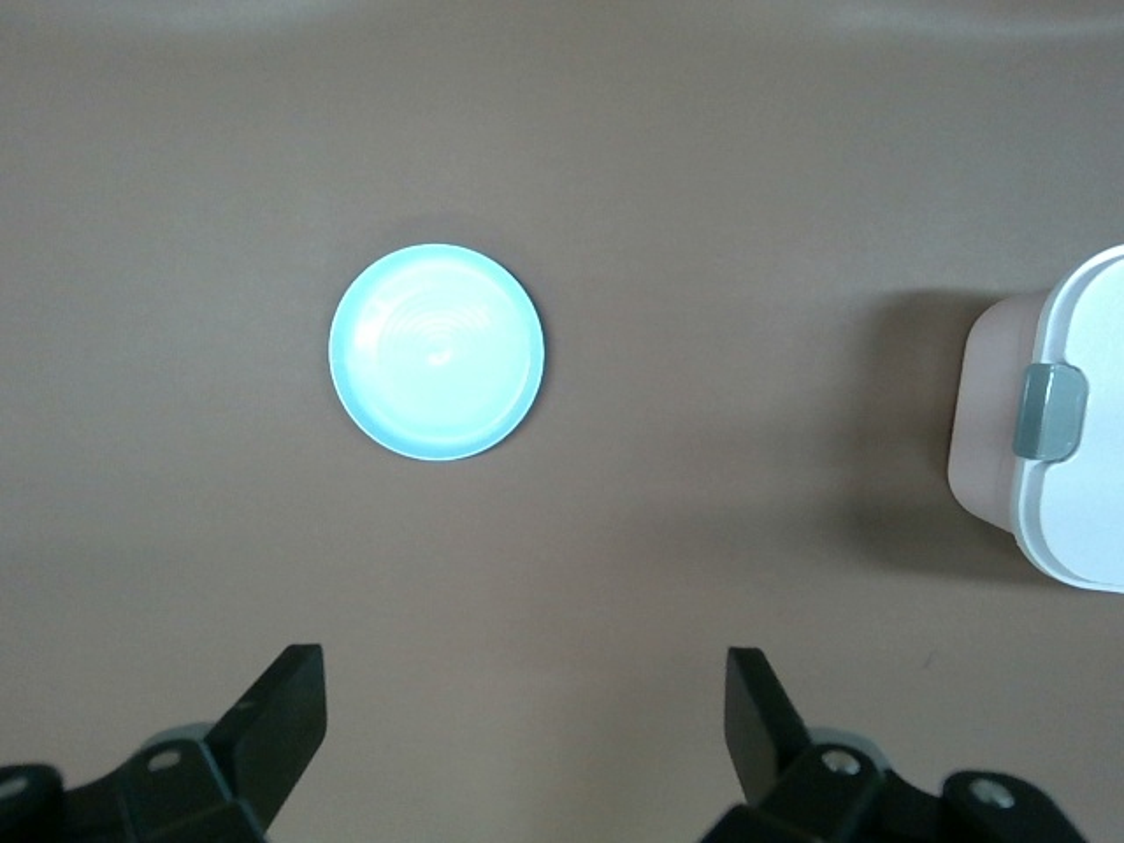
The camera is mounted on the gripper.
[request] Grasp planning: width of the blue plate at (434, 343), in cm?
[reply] 18.7
